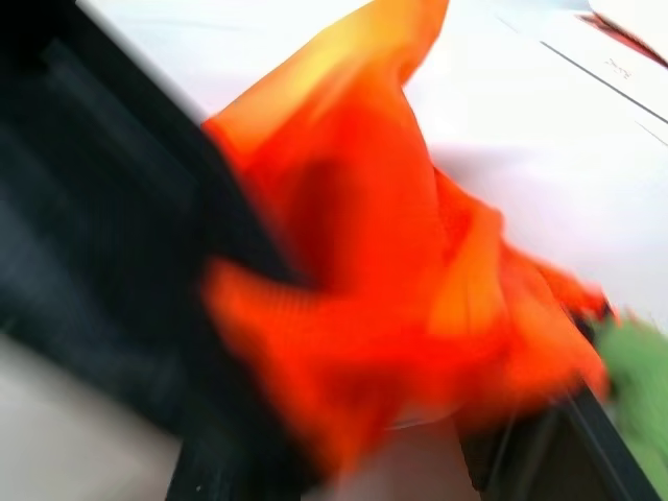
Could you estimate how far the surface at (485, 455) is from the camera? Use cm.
6.7 cm
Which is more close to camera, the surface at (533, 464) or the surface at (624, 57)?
the surface at (533, 464)
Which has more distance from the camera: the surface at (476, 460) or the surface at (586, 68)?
the surface at (586, 68)
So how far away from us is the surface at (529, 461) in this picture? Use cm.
6.2 cm
